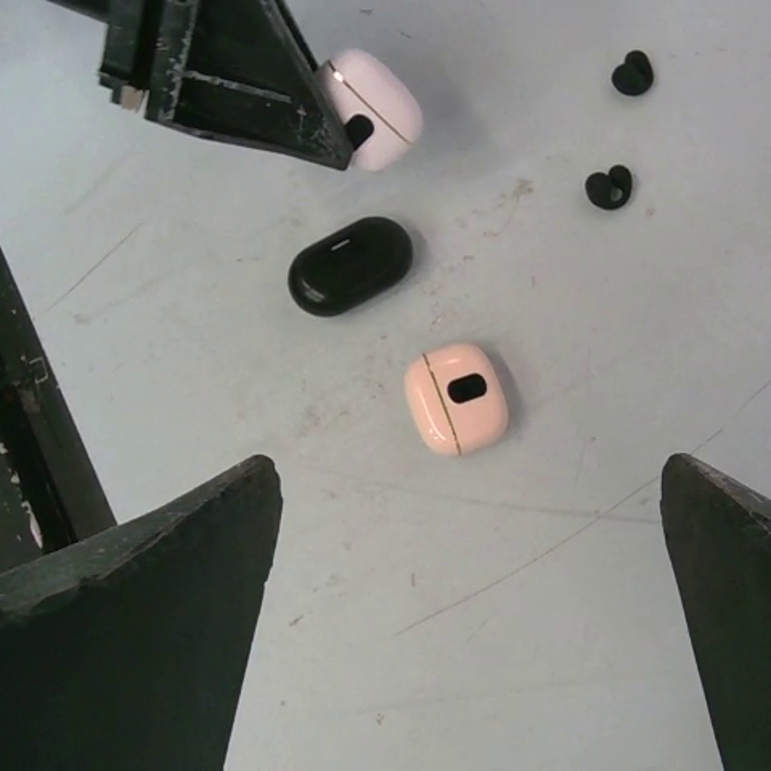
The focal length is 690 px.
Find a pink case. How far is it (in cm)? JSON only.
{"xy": [456, 402], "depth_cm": 32.7}
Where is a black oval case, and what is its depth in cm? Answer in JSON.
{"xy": [357, 261], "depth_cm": 34.7}
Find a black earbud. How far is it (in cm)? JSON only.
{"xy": [607, 183], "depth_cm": 37.3}
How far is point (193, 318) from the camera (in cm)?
36.4
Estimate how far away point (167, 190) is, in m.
0.384
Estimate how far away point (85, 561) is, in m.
0.090
